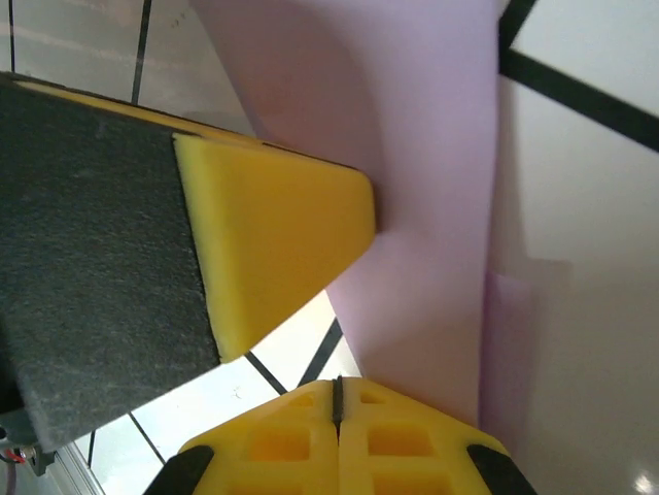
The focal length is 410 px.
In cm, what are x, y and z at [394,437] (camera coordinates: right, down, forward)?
(1.2, 3.3, 7.2)

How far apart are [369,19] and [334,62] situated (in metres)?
0.011

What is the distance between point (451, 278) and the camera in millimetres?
81

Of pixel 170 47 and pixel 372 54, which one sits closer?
pixel 372 54

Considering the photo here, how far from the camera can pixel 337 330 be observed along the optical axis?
10.3 centimetres

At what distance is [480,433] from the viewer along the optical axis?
0.066m

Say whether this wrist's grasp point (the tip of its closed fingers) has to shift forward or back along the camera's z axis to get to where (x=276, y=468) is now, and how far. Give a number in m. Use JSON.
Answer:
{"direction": "back", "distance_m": 0.035}

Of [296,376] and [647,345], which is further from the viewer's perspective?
[296,376]

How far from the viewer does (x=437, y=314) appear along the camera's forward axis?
85 millimetres

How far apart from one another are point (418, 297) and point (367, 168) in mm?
29

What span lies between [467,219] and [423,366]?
3.5 centimetres

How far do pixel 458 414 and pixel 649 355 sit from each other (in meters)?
0.037

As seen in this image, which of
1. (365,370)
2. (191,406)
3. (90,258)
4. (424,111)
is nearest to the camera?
(90,258)

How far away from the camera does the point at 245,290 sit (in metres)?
0.060

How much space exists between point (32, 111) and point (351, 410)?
2.63 inches

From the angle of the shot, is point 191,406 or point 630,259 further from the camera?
point 191,406

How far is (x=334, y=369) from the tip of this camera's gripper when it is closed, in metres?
0.014

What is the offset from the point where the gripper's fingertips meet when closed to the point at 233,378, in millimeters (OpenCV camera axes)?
(-34, 8, 42)

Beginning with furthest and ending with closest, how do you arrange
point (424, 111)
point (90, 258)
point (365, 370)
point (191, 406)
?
point (191, 406) > point (365, 370) > point (424, 111) > point (90, 258)

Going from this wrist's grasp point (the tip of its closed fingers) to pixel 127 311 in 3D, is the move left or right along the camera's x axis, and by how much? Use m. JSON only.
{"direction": "left", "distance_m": 0.031}

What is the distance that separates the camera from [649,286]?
0.061 m

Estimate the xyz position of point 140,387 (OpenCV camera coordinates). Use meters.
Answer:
(-0.029, 0.021, 0.062)

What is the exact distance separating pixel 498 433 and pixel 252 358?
73 millimetres

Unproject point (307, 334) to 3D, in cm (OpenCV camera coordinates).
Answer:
(-0.6, 2.2, 10.9)

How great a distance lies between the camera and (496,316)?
7.7 centimetres

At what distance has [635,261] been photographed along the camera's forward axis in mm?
62

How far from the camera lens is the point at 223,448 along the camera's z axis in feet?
0.209
